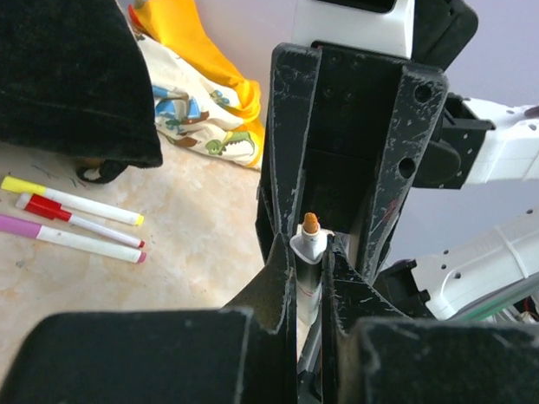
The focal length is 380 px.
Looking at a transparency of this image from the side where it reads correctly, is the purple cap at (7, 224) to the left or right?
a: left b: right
a
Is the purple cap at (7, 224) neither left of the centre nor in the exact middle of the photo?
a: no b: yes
a
